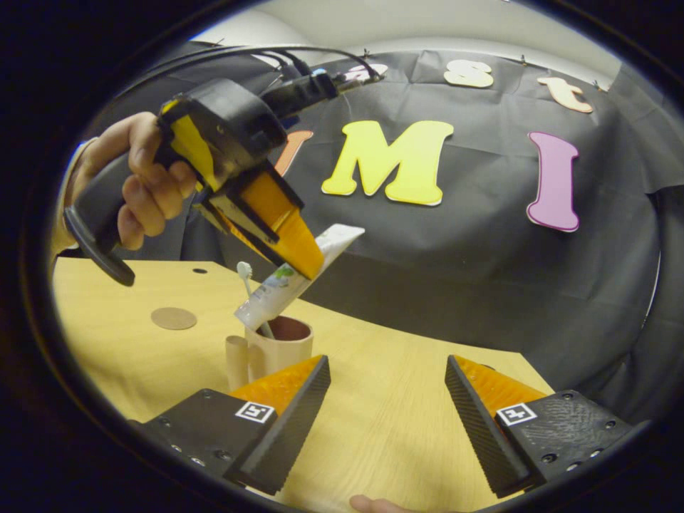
> Is the spot at 324,117 further back in the scene than the spot at 534,349? Format: JSON
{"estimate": true}
> For this image, is the spot at 369,219 less than 100 cm away from the camera? Format: JSON
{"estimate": true}
> How much more depth does the spot at 418,392 have than the spot at 381,425? Report lengths in cm. Round it. Format: JSON
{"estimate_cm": 8}
> How far would I have to move to get from the spot at 330,342 to the spot at 369,219 in a straight line? Report lengths in cm. Round it. Format: JSON
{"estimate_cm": 35}
> Estimate the distance between the camera and the spot at 330,342. Report lengths in cm. Round it. Format: JSON
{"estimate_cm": 41}
